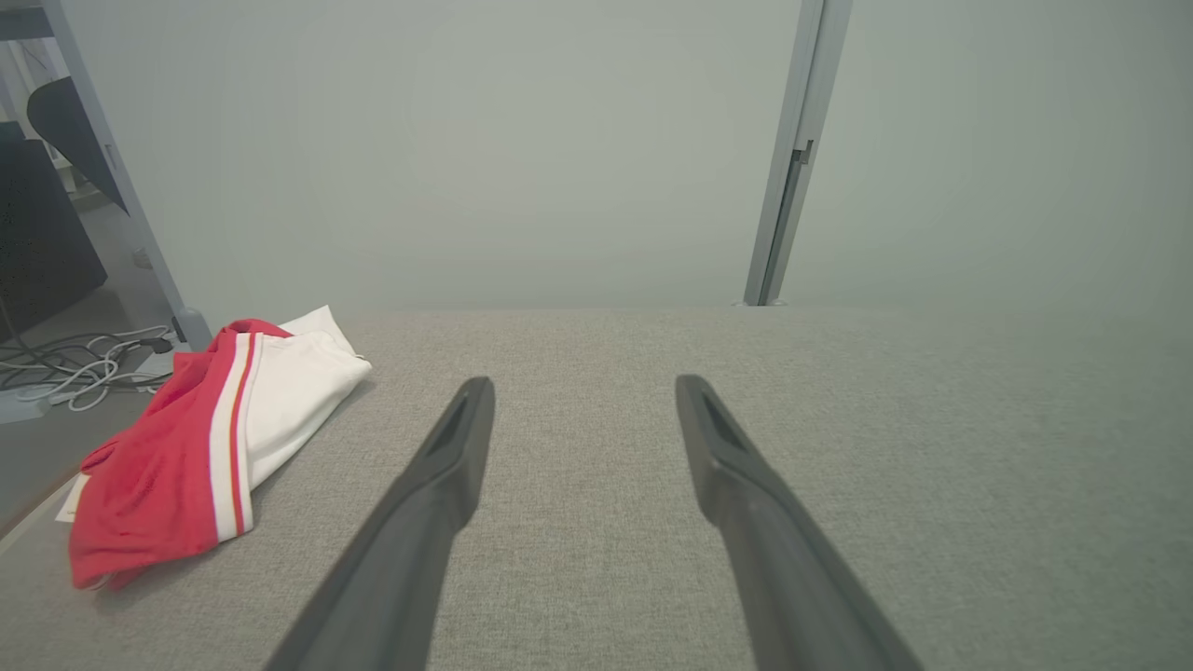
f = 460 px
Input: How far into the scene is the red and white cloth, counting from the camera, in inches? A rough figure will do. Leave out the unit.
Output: 9
